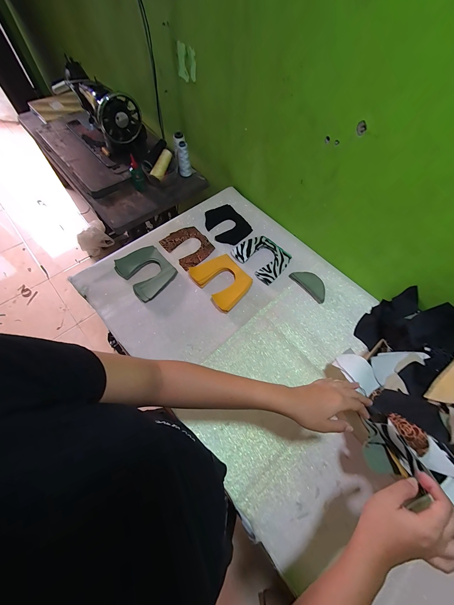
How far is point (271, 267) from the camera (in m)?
0.728
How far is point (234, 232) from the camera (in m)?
0.797
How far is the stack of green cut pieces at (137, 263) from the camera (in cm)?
69.5
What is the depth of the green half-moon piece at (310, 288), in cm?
69.8
